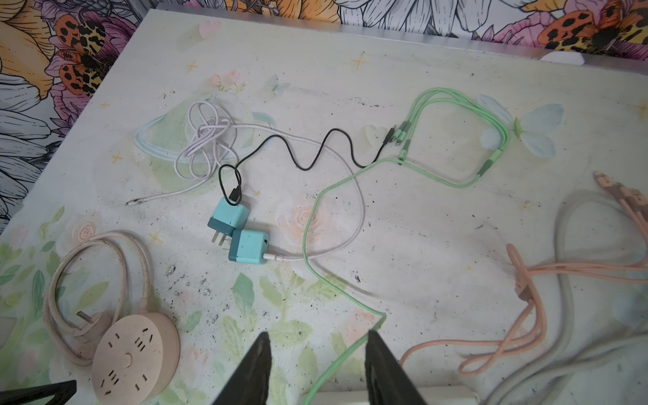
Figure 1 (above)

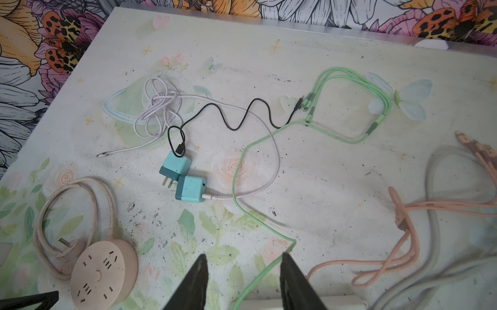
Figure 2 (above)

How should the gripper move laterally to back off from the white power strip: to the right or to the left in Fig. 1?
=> Left
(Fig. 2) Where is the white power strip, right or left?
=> Right
